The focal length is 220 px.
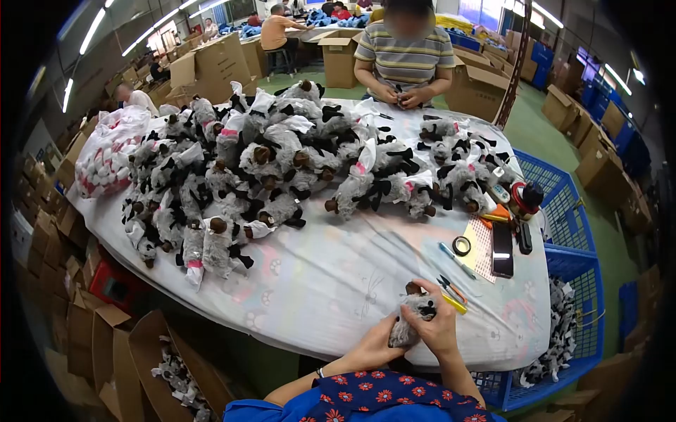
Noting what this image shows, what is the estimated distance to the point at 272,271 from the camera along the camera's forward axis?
500 millimetres

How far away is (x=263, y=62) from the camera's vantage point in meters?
2.792

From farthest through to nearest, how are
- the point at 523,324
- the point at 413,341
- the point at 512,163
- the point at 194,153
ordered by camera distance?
the point at 512,163 > the point at 194,153 > the point at 523,324 > the point at 413,341

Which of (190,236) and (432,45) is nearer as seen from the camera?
(190,236)

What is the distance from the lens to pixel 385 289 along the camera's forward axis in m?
0.468

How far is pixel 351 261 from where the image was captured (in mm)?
512

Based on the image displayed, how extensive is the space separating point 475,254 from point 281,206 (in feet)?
1.754

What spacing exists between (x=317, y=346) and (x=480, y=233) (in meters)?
0.528

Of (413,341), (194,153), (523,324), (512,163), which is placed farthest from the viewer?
(512,163)

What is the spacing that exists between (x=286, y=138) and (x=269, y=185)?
0.401 feet

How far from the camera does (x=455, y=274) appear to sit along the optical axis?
47.5cm

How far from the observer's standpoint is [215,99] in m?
1.178

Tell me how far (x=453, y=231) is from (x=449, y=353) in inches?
13.89

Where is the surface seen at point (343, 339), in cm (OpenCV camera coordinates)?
(0.3, 26.1, 40.8)

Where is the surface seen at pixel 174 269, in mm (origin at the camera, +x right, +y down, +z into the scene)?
(-505, 156, 490)

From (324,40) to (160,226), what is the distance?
8.308 ft

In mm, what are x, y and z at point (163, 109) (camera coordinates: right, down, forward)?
(-1928, -1165, 1507)

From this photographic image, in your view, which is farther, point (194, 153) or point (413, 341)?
point (194, 153)

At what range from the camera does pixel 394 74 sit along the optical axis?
0.805 meters

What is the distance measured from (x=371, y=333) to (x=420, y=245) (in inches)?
10.87

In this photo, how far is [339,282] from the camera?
1.586 ft

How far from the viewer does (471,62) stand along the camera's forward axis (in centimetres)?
173.1

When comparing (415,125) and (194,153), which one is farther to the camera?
(415,125)
